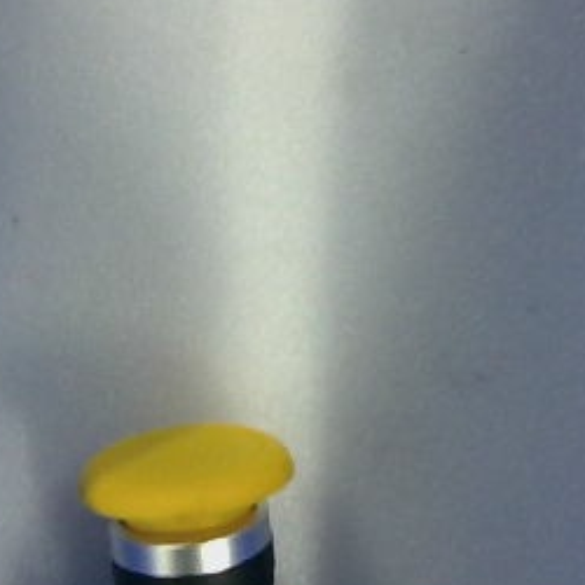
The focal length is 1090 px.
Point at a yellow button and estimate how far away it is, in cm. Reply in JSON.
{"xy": [179, 483], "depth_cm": 19.0}
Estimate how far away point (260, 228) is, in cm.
21.2
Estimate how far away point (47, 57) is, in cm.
20.8
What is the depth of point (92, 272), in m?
0.21
